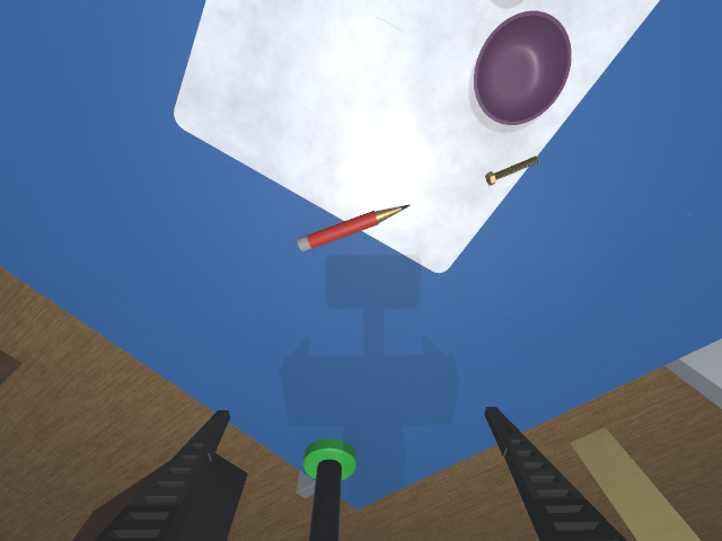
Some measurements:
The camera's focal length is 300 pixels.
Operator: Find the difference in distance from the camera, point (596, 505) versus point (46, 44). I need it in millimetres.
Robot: approx. 1535mm
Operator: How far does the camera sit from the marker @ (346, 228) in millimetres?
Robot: approx. 326mm
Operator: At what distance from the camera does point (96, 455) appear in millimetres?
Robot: approx. 1544mm
